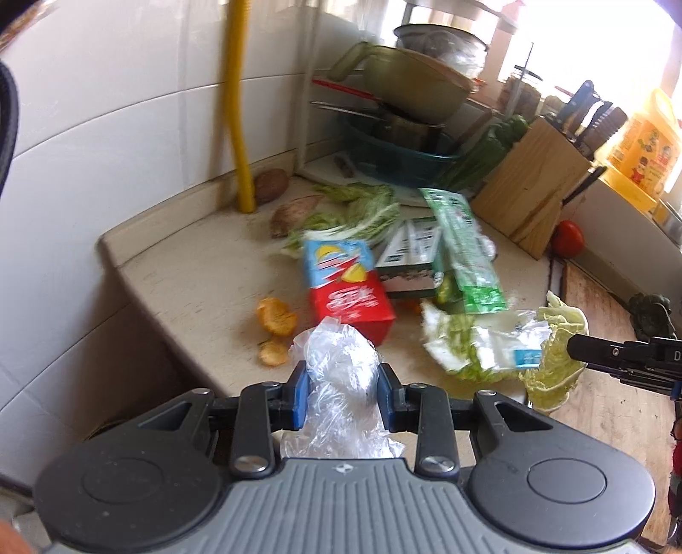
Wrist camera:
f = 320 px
> Order the yellow pipe near (235,105) and the wooden knife block near (533,187) by distance to the camera: which is closest?
Closer: the yellow pipe
> Kindly provide the distance between the wooden knife block near (533,187) and the yellow pipe near (235,105). Give it in centimeters.
Estimated: 44 cm.
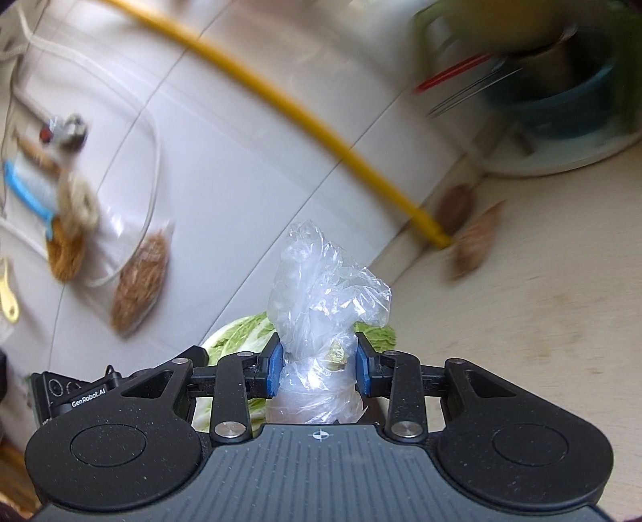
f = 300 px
> Order the spot at pixel (63,315) and the spot at pixel (514,109) by distance to the camera: which is closest?
Closer: the spot at pixel (514,109)
> Kindly provide the distance between the spot at pixel (442,218) and the spot at pixel (322,409). Give it in centimeters.
Estimated: 32 cm.
